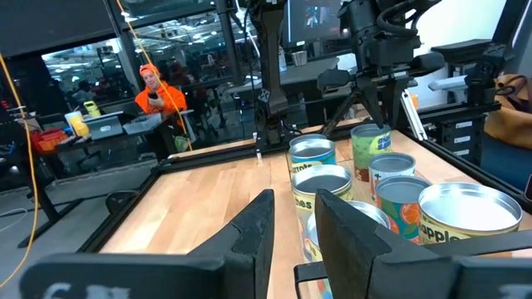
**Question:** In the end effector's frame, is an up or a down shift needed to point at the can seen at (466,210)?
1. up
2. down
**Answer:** 2.

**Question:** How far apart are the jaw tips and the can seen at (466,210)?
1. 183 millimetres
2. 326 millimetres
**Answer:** 1.

